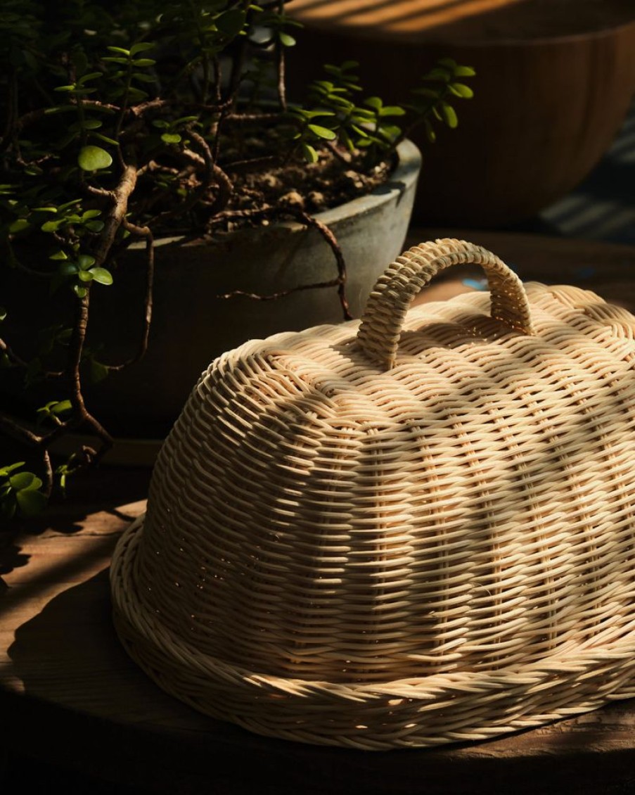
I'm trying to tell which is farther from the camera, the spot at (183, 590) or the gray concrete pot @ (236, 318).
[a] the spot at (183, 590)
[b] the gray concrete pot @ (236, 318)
[b]
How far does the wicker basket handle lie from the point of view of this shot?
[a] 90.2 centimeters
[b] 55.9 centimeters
[a]
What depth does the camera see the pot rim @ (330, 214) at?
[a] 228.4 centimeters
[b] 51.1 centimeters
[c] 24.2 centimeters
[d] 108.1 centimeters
[d]
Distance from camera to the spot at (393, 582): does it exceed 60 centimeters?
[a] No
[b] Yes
[b]
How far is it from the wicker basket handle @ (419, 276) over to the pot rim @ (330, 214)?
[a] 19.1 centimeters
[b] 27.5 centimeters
[a]
